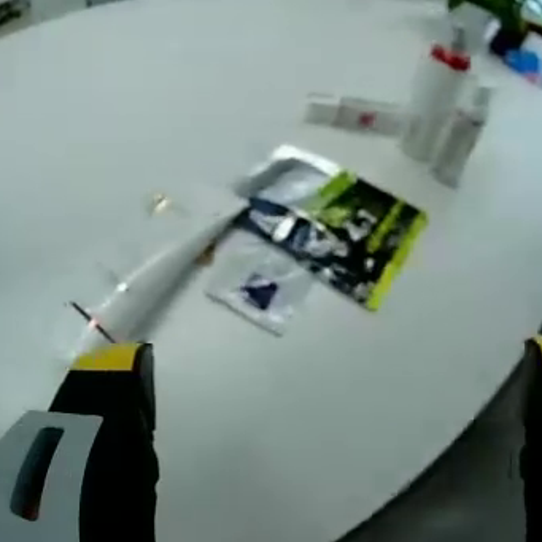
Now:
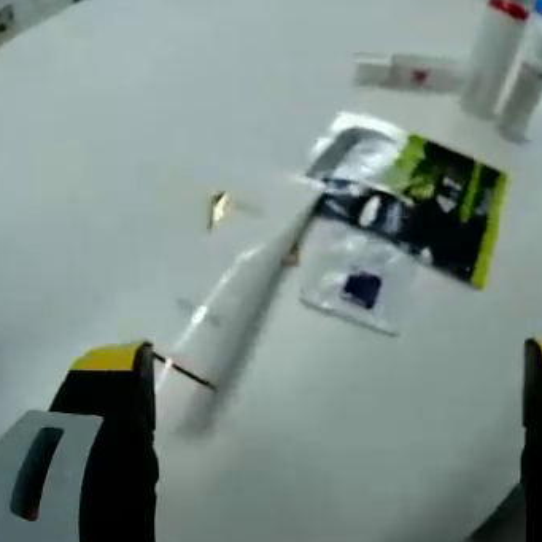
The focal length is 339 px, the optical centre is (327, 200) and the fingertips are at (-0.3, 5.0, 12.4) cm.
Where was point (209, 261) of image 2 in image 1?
[135, 247]
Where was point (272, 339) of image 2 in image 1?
[175, 320]
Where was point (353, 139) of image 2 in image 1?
[286, 167]
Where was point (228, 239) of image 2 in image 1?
[155, 231]
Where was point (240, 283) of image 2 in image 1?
[156, 270]
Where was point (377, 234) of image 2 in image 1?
[285, 250]
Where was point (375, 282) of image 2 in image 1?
[272, 289]
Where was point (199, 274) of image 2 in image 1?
[125, 255]
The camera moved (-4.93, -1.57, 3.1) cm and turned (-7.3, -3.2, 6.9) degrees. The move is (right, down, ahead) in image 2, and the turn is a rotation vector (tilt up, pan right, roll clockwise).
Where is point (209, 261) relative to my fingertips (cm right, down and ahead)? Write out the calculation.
Same point in image 1: (135, 247)
Lens distortion: too large to triangulate
Depth ≈ 18.8 cm
Right of the camera ≈ -7.0 cm
Down from the camera ≈ 3.6 cm
Offset = (right, down, depth) - fingertips = (-7.0, 3.6, 18.8) - (-0.3, 5.0, 12.4) = (-6.7, -1.4, 6.4) cm
Between the fingers? no
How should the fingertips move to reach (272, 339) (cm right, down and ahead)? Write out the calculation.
Same point in image 1: (175, 320)
Lens distortion: too large to triangulate
Depth ≈ 18.1 cm
Right of the camera ≈ -3.2 cm
Down from the camera ≈ 8.0 cm
Offset = (right, down, depth) - fingertips = (-3.2, 8.0, 18.1) - (-0.3, 5.0, 12.4) = (-2.9, 3.0, 5.7) cm
Between the fingers? no
